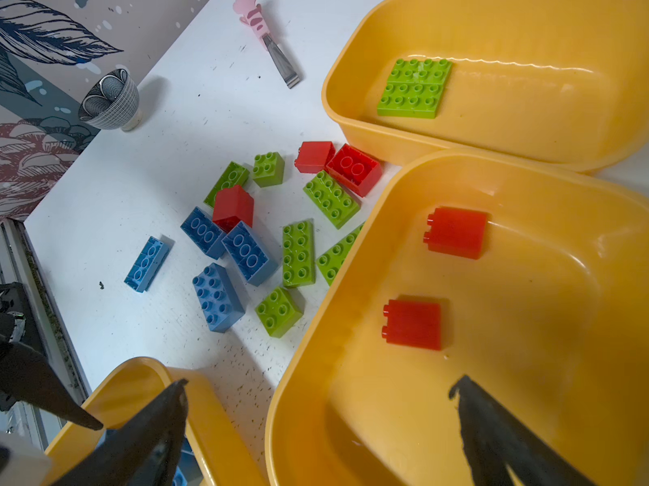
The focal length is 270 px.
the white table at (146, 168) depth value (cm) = 45
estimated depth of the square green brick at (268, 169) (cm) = 32
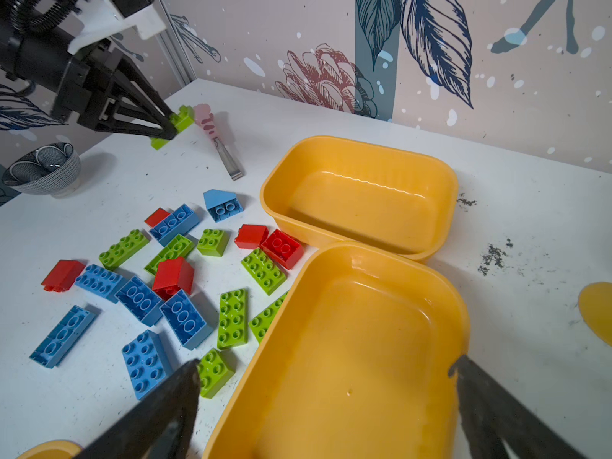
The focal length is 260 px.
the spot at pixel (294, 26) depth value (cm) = 52
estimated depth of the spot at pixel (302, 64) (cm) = 56
